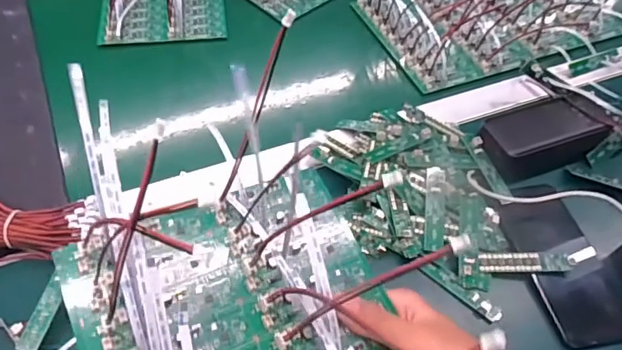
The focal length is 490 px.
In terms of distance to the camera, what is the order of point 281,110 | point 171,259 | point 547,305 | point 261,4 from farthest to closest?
point 261,4
point 281,110
point 547,305
point 171,259

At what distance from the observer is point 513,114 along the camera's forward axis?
0.532 metres

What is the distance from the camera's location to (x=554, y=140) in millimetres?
521

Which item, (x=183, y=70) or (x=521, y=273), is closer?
(x=521, y=273)

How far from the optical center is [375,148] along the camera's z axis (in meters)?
0.518

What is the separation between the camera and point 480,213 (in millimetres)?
496

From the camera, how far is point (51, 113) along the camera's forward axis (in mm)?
544

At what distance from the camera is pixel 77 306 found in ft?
0.843

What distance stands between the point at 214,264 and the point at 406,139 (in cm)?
29.4

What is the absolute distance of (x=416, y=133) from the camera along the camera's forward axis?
53.0 centimetres

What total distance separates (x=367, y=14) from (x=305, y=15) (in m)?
0.084

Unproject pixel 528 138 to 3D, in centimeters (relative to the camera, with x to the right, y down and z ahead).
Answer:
(21.2, -3.7, 52.0)

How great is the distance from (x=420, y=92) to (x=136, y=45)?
373 millimetres

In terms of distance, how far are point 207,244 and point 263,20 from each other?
0.455 meters

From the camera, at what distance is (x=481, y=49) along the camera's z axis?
2.144ft

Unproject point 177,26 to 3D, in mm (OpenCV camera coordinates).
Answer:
(-177, -197, 628)

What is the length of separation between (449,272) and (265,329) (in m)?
0.243

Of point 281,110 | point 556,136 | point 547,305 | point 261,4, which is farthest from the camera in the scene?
point 261,4

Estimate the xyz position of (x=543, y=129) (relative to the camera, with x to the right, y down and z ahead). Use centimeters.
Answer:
(23.0, -4.6, 52.8)

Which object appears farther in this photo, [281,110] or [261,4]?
[261,4]

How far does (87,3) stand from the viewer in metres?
0.655

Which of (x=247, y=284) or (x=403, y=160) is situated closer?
(x=247, y=284)

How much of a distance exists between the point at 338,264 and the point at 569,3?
1.837 feet
